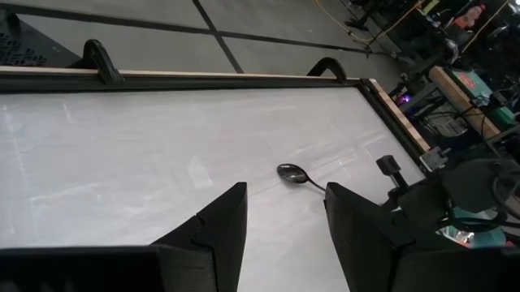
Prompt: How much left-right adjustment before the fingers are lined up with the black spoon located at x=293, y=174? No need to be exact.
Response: 4 cm right.

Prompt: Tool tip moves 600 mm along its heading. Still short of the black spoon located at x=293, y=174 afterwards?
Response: No.

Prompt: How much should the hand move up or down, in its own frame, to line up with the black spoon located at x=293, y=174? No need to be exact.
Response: 14 cm down.

